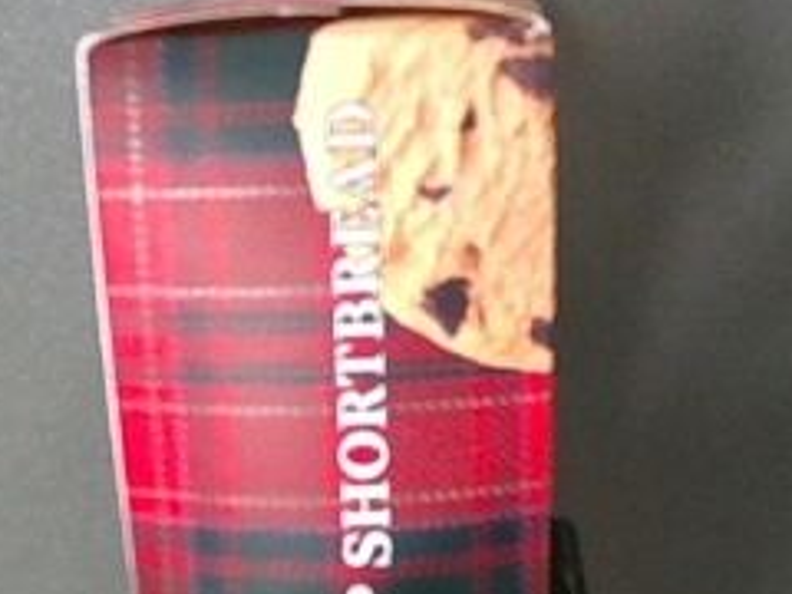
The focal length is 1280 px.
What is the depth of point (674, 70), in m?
0.191
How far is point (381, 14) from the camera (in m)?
0.109
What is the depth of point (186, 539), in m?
0.118
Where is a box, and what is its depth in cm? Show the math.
Pixel: (315, 150)
Endpoints: (117, 448), (549, 448)
Span in pixels = 549 − 117 = 432 px
Real span ≈ 4.0 cm
Distance from the camera = focal length × real span / span in pixels = 1280 × 4.0 / 432 = 11.9 cm
